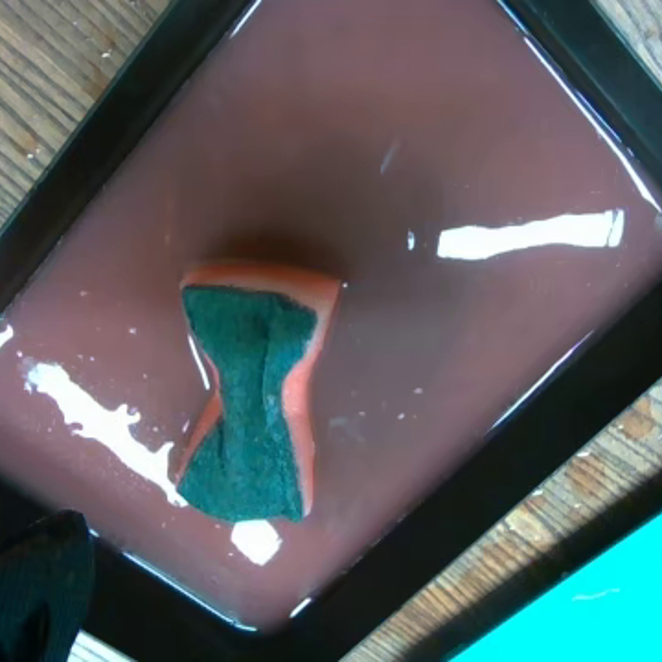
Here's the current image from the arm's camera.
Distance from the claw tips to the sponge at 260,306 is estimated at 11.4 centimetres.
